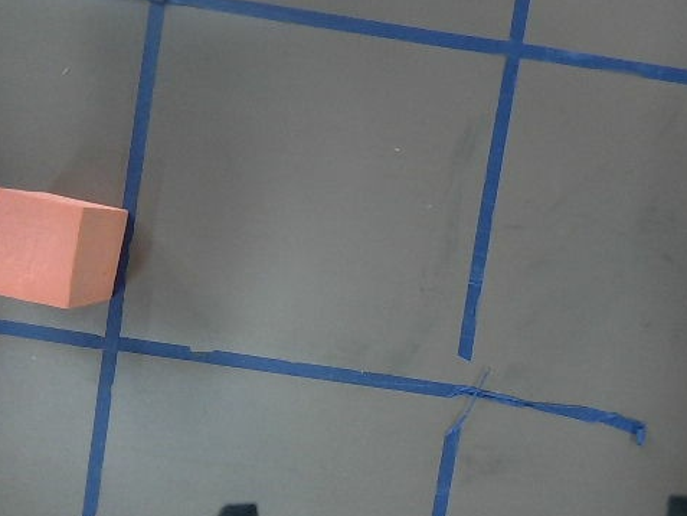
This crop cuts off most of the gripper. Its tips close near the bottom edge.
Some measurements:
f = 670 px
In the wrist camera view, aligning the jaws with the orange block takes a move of 22.7 centimeters left and 4.6 centimeters up.
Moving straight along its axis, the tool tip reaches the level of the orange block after 24.9 centimeters.
